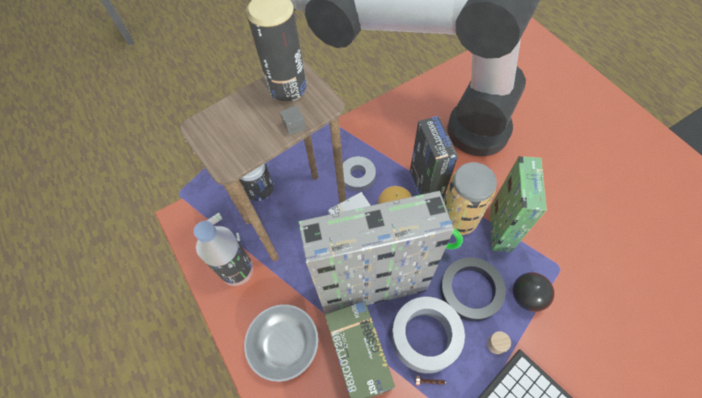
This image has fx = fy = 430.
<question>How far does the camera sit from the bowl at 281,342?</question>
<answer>742 mm</answer>
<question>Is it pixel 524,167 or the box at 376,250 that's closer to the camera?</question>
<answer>The box at 376,250</answer>
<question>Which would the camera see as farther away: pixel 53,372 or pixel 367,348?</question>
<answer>Pixel 53,372</answer>
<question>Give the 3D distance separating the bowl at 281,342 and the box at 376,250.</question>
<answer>312 mm</answer>
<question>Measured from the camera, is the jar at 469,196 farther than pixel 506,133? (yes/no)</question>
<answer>No</answer>
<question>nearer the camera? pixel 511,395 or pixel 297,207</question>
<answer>Pixel 511,395</answer>
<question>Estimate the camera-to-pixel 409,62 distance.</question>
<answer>2155 mm</answer>
